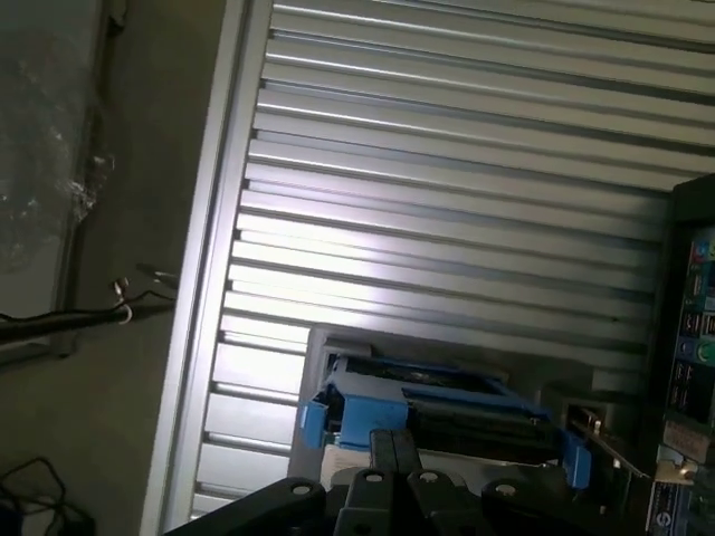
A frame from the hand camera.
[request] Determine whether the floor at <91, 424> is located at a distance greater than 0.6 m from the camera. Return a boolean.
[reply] True
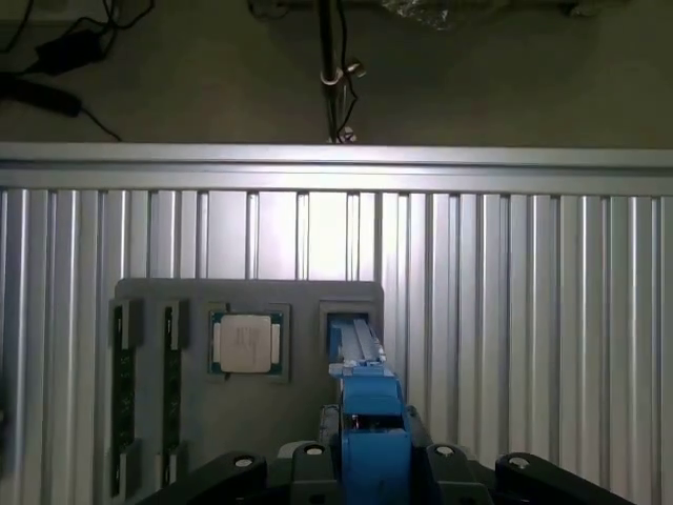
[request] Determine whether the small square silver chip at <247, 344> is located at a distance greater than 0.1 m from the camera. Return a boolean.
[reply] True
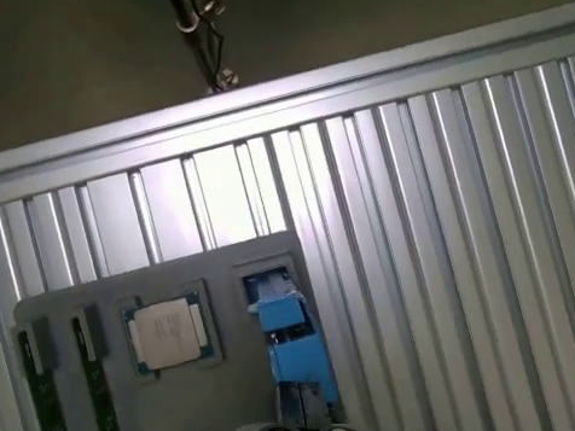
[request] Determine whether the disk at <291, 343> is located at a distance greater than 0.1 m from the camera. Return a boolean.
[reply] True
